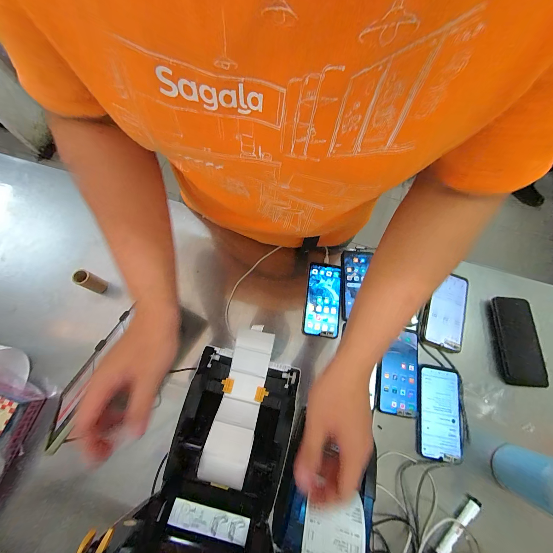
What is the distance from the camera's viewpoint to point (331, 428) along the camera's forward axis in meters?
0.268

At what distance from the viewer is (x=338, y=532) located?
0.329m

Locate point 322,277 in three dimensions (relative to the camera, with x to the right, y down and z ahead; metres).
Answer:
(0.102, 0.002, 0.556)

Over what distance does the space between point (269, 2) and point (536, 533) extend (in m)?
0.749

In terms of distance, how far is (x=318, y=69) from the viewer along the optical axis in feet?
0.526

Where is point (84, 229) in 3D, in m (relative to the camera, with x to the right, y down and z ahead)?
(-0.492, -0.121, 0.638)

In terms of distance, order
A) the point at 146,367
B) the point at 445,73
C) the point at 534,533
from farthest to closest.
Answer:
the point at 534,533, the point at 146,367, the point at 445,73

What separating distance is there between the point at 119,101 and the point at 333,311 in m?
0.467

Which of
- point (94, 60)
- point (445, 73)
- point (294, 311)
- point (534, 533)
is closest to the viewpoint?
point (445, 73)

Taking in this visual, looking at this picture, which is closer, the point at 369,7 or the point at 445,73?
the point at 369,7

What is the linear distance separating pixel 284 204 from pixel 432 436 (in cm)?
49.5

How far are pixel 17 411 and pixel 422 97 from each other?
0.699m

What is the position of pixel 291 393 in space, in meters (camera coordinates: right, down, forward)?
(0.026, 0.195, 0.417)

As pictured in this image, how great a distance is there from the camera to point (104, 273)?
0.606 m

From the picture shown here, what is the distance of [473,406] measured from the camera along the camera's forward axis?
0.503 metres

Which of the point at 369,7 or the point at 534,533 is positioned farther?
the point at 534,533

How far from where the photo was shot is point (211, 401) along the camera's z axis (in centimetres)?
40.7

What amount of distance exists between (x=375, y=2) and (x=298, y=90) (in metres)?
0.058

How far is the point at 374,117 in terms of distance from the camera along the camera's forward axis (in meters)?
0.183

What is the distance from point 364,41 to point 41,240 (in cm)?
75.8

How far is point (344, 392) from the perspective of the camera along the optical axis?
0.913 feet

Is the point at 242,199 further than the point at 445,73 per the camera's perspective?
Yes

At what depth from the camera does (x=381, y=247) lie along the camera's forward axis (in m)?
0.343
